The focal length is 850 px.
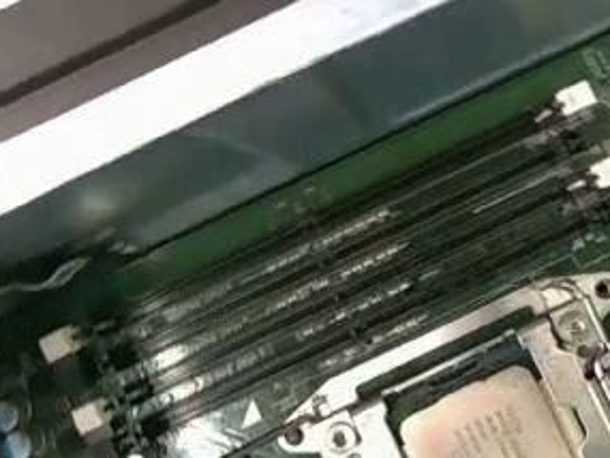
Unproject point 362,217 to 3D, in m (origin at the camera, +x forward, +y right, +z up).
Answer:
(0.234, 0.016, 0.003)

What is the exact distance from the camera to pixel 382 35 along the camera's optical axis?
8.5 cm

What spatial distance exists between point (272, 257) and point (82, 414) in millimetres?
63

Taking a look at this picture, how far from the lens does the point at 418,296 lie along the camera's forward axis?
0.23 metres

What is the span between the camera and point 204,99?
0.09 metres

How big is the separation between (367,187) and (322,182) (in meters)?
0.01

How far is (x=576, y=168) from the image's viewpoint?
0.22 m

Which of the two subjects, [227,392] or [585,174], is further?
[227,392]

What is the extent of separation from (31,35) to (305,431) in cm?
16.9

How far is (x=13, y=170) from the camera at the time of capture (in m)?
0.09

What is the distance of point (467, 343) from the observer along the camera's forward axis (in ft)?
0.75

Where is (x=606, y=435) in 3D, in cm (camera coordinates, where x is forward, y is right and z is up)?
(21.8, 8.1, -5.6)

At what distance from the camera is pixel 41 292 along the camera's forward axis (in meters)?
0.25

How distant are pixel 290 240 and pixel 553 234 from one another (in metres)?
0.07

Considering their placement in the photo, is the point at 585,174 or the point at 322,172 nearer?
the point at 585,174

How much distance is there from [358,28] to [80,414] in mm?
172

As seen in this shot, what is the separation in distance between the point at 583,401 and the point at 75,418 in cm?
13.3

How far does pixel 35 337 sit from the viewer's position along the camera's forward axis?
0.25 metres

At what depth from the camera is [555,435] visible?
219 millimetres

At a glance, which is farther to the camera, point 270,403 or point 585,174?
point 270,403

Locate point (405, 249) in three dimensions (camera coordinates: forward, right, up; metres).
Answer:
(0.232, 0.028, -0.006)
